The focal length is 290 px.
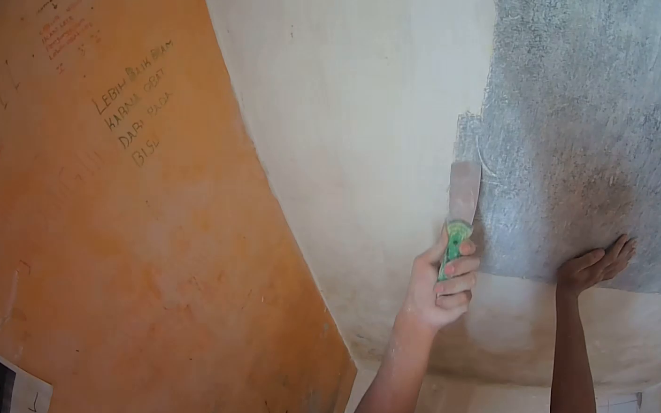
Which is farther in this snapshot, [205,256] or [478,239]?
[478,239]

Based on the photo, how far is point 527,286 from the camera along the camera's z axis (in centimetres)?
46.6

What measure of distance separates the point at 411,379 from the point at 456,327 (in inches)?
18.72

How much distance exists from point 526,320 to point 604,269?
0.328 m

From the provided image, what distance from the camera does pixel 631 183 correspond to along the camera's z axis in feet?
0.744

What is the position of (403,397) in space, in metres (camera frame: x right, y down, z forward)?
(0.093, 0.257, 0.318)

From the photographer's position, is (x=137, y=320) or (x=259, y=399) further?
(x=259, y=399)

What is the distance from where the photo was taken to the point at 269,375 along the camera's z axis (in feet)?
1.817

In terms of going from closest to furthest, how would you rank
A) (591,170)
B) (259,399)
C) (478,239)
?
(591,170)
(478,239)
(259,399)

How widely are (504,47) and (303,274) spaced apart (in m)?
0.603

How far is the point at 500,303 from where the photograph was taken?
1.820 feet

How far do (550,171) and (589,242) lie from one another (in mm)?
176

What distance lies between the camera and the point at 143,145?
0.264 meters

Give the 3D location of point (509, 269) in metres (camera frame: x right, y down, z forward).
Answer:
(0.327, 0.112, 0.447)

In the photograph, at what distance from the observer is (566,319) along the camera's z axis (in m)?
0.342

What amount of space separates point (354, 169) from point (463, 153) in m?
0.157

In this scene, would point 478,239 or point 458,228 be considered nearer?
point 458,228

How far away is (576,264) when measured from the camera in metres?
0.347

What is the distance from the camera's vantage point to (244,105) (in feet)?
1.301

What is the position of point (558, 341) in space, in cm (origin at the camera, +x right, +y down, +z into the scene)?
(38.3, 22.4, 33.4)

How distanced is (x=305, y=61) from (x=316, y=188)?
213 millimetres

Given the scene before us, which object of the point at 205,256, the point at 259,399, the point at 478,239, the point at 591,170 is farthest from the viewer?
the point at 259,399

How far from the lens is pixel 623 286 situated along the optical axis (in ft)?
1.097
